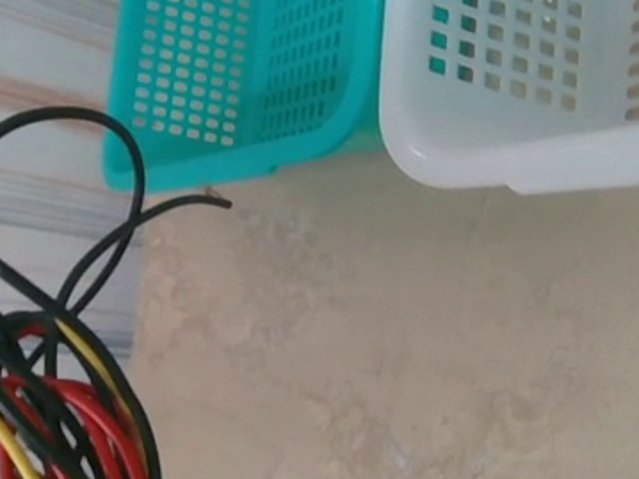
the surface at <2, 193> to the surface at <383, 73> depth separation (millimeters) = 347
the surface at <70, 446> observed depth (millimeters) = 152
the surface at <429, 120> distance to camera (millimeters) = 278
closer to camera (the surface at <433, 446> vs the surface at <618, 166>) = surface at <618, 166>
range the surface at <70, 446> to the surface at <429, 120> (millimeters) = 185
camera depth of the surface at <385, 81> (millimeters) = 284
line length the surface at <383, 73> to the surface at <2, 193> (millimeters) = 473
